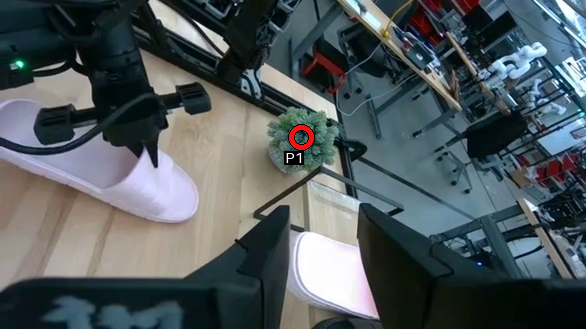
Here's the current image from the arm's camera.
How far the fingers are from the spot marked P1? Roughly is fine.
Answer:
Around 0.45 m
